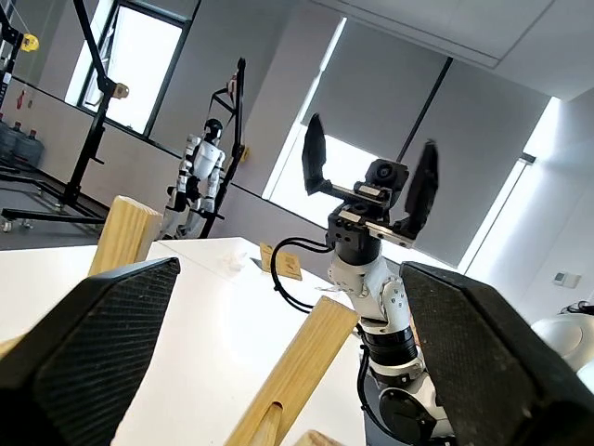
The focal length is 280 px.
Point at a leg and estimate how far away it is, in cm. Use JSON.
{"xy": [292, 372], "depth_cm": 15.7}
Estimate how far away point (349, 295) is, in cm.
32.5
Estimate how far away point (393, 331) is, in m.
0.323
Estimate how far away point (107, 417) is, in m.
0.064
